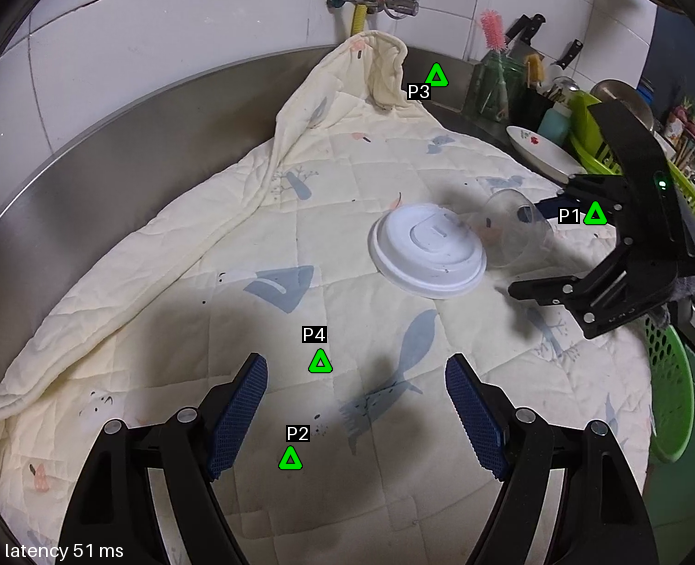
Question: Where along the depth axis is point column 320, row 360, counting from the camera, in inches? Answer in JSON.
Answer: {"answer_in": 6.3}

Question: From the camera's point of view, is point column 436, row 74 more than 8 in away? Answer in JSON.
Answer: {"answer": true}

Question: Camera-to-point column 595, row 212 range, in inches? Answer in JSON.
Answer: {"answer_in": 6.4}

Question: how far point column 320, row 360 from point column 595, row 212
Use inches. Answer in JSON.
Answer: {"answer_in": 9.5}

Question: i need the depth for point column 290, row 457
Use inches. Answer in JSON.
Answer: {"answer_in": 4.9}

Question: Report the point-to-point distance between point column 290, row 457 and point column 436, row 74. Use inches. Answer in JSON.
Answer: {"answer_in": 26.3}

